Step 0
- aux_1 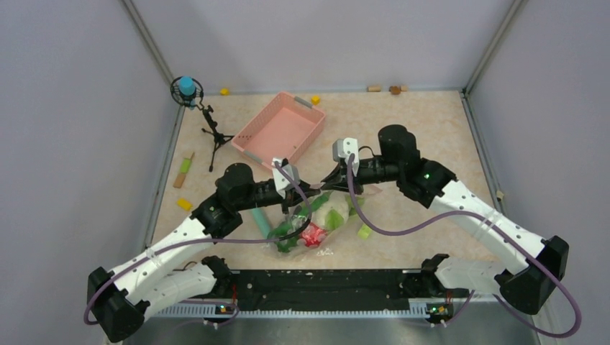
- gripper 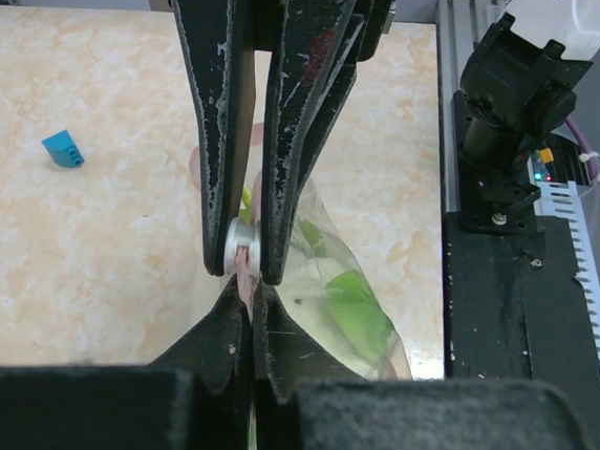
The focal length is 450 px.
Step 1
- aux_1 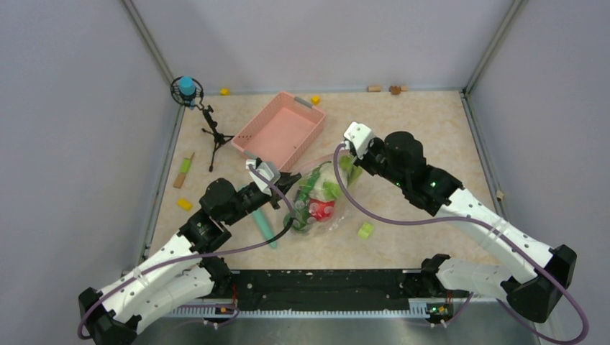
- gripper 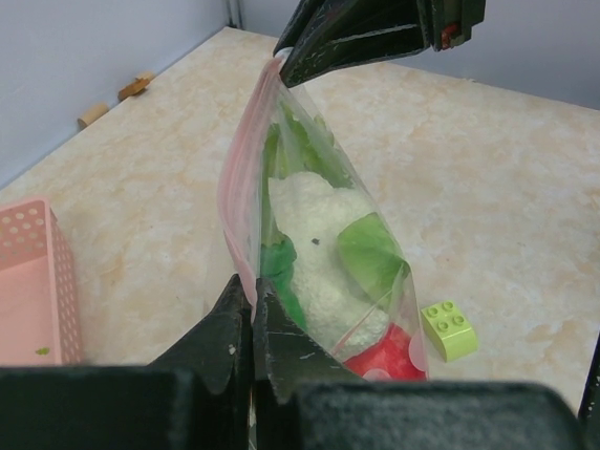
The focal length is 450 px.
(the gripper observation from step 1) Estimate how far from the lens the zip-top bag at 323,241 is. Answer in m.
0.222 m

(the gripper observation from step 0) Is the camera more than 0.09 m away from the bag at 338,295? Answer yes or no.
Yes

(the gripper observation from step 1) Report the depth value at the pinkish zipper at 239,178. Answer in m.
0.178 m

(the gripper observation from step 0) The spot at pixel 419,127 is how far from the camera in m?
0.547 m

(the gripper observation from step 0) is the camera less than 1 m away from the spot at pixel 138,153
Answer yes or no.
Yes

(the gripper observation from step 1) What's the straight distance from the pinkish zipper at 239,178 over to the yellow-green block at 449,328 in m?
0.308 m

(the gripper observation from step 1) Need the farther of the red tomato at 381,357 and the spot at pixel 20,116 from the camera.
The spot at pixel 20,116

